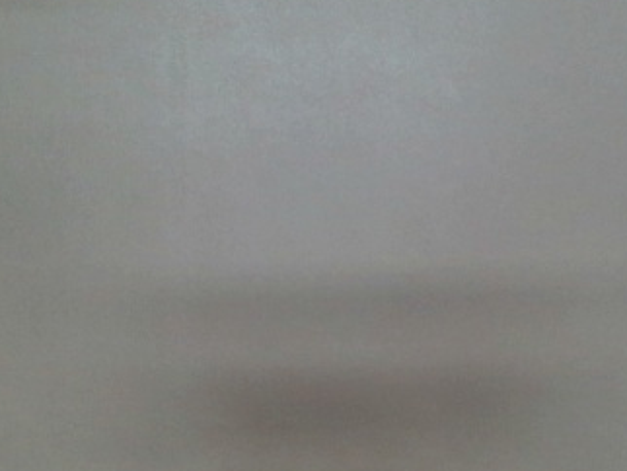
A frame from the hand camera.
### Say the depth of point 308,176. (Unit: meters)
Maybe 0.579 m.

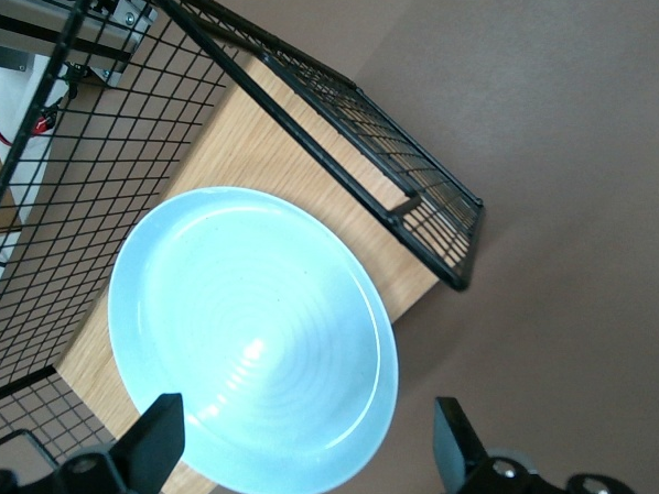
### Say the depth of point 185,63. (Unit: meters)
Maybe 0.426 m.

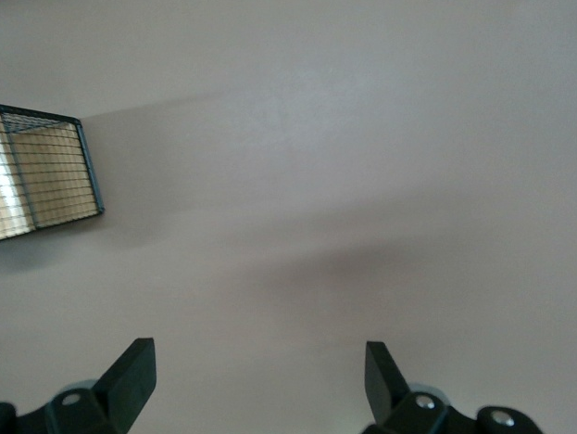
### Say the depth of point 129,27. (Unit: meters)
Maybe 0.547 m.

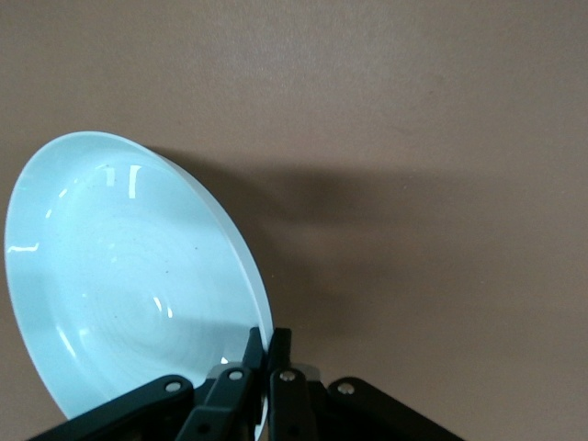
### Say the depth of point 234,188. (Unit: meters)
Maybe 0.204 m.

